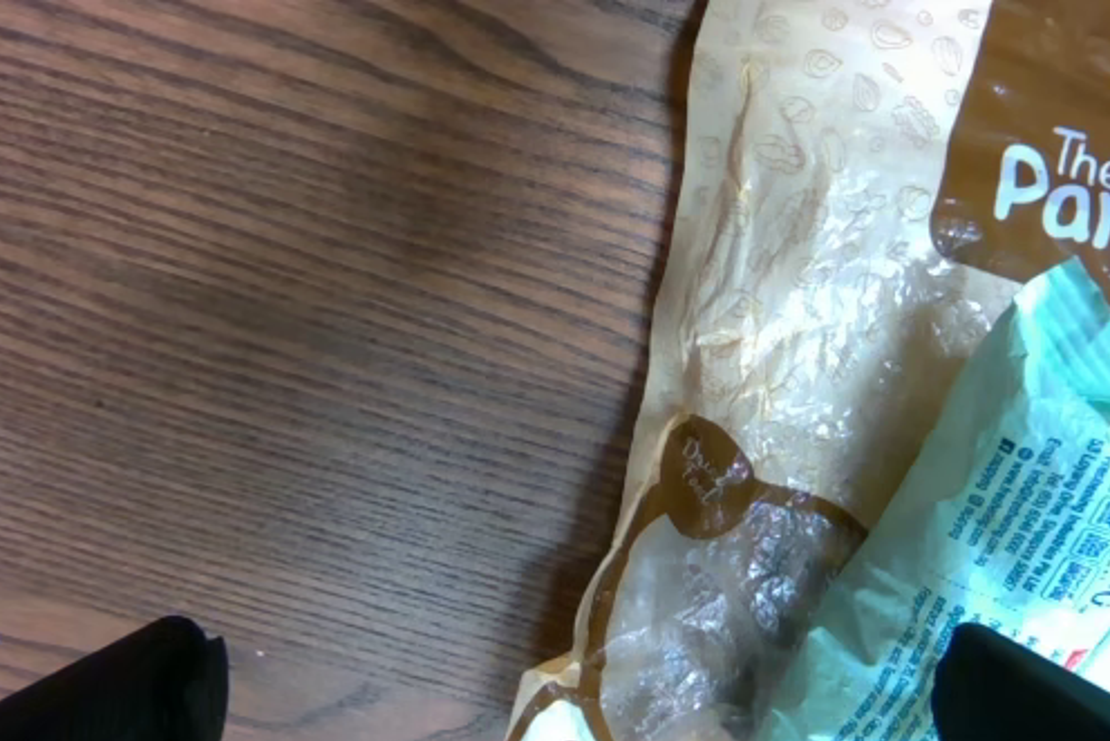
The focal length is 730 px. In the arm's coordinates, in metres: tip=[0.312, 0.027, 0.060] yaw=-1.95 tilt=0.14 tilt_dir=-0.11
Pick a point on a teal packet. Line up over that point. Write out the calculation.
Teal packet: pixel (1086, 471)
Going straight down, the gripper lands at: (568, 456)
Offset right in the picture ≈ 0.066 m
Offset up in the picture ≈ 0.026 m, ignoring height (the point only appears below the landing spot because of the viewpoint)
Picture right, in the arm's axes = (cos(yaw), sin(yaw)) = (cos(-1.95), sin(-1.95)) = (-0.370, -0.929)
Picture up, in the arm's axes = (-sin(yaw), cos(yaw)) = (0.929, -0.370)
Move = offset right · picture right + offset up · picture up = 0.066 · (-0.370, -0.929) + 0.026 · (0.929, -0.370) = (0.000, -0.071) m
Target = tip + move = (0.312, 0.027) + (0.000, -0.071) = (0.312, -0.044) m
Distance to move = √(0.000² + (-0.071)²) = 0.071 m
Lined up to begin with (within 0.02 m)? 0.071 ≥ 0.02, so no
